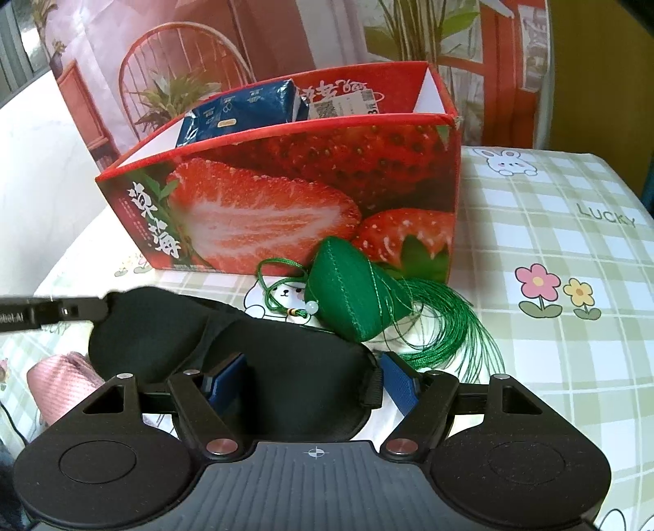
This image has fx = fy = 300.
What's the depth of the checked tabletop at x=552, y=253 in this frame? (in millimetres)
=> I'd estimate 202 mm.
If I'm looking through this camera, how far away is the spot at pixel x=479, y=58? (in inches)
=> Maybe 12.5 in.
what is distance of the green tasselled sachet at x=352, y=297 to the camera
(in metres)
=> The camera is 0.167 m from the green tasselled sachet at x=352, y=297.
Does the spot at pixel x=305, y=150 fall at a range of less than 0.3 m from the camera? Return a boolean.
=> True
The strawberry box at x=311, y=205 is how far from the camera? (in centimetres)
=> It's roughly 18.9 cm from the lens.
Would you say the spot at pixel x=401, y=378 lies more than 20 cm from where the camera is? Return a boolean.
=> False
